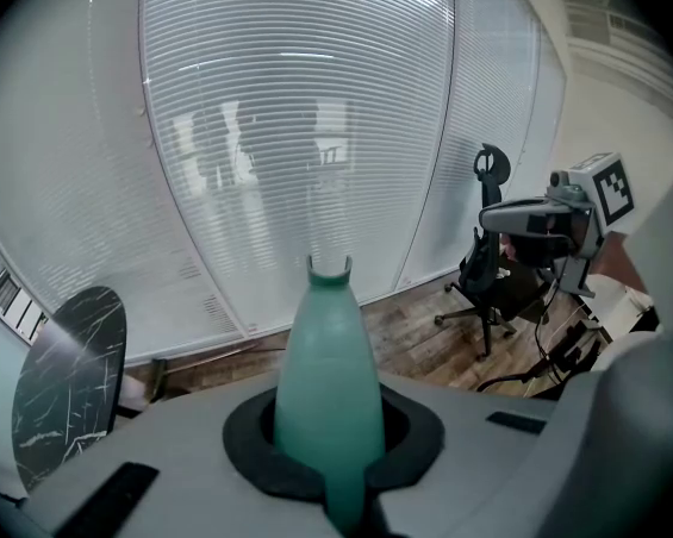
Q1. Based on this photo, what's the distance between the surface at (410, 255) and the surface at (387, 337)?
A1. 56.5 cm

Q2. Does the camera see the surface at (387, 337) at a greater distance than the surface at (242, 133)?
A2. yes

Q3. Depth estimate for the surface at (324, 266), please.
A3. 91.4 cm

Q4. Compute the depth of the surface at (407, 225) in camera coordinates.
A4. 97.6 cm

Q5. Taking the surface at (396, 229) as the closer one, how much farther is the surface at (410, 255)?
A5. 21.9 cm

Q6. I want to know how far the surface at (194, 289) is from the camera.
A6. 65.1 cm

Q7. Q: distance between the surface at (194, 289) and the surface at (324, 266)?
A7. 62.3 cm

